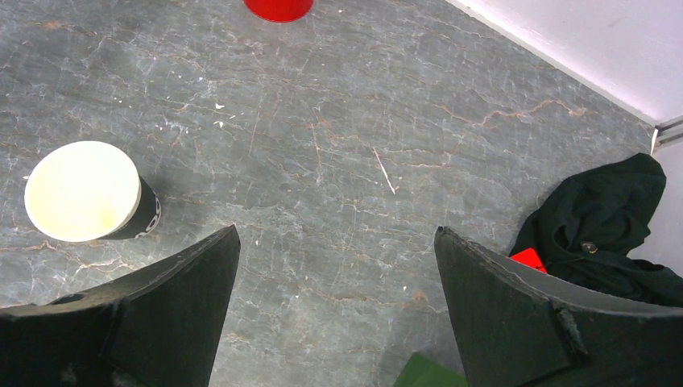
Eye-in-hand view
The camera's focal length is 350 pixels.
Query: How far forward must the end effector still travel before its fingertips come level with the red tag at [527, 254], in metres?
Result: 0.137 m.
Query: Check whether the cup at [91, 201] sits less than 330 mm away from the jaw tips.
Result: Yes.
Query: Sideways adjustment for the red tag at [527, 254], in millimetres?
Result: Right 240 mm.
